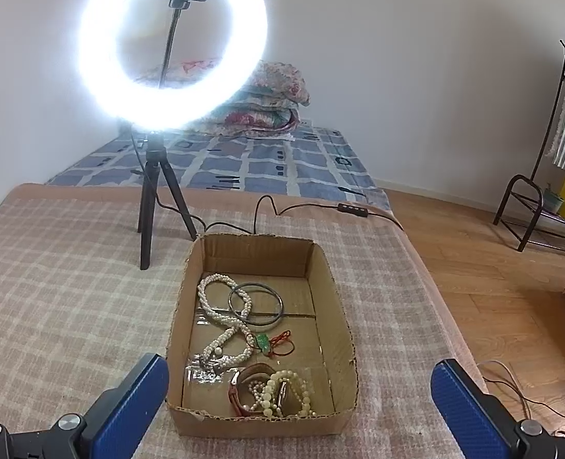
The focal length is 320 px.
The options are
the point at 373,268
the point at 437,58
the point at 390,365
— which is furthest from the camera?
the point at 437,58

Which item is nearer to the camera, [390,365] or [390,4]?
[390,365]

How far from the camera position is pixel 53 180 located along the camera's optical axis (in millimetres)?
771

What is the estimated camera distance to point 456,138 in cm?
168.5

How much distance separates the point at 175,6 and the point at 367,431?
1.816 feet

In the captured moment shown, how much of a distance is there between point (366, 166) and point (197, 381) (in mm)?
1719

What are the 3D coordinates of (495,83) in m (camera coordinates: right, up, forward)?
(1.277, 0.941, 1.476)

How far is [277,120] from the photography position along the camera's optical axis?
1.238 meters

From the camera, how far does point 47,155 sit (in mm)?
751

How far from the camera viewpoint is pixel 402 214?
1.591 meters

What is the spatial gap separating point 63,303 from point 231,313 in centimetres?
24.4

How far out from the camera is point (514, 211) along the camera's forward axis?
1.820 m

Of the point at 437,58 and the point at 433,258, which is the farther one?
the point at 437,58

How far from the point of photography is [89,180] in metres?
0.763

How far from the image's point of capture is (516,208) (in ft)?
5.935

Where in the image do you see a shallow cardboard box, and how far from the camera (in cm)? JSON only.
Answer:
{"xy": [336, 297], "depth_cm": 35.1}

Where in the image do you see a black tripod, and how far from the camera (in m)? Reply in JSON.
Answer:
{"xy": [147, 216], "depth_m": 0.451}

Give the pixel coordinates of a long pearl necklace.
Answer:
(217, 312)

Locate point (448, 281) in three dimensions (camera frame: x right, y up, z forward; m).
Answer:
(0.645, -0.190, 1.105)

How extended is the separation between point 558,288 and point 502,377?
922 millimetres
